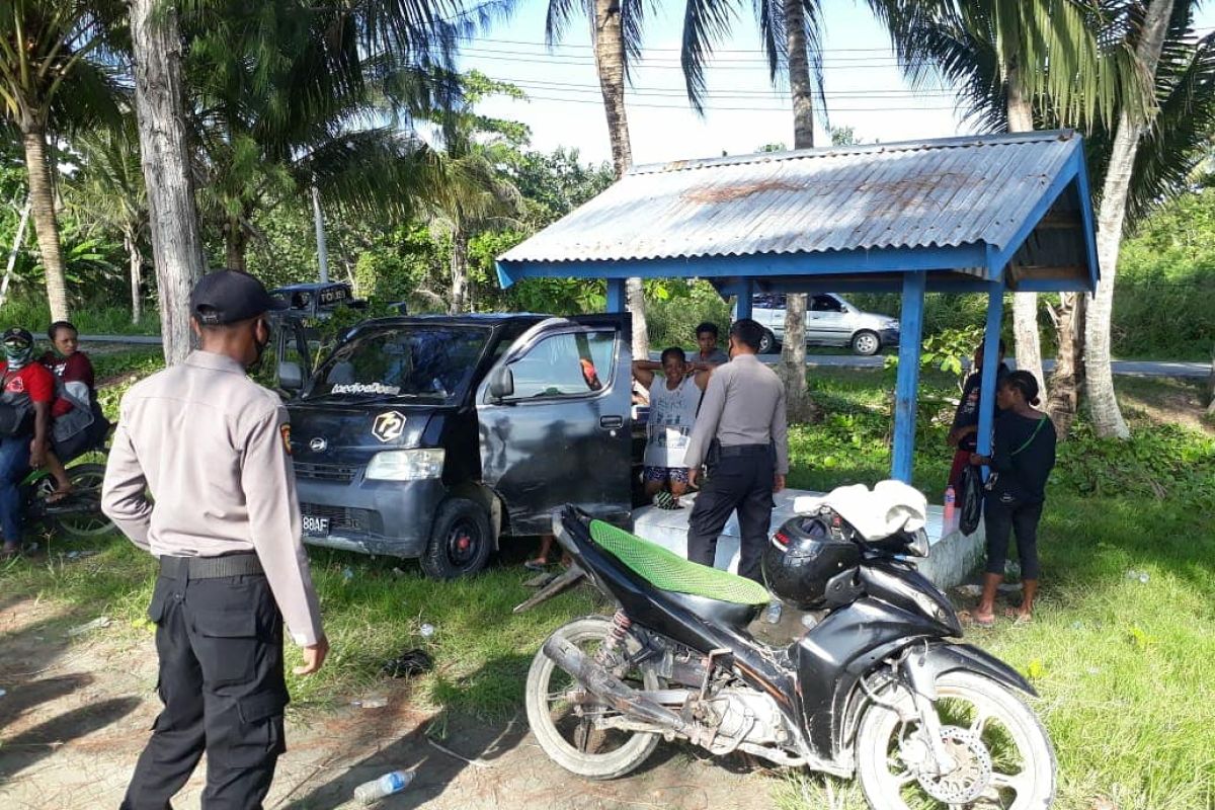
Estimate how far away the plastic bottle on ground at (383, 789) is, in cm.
359.8
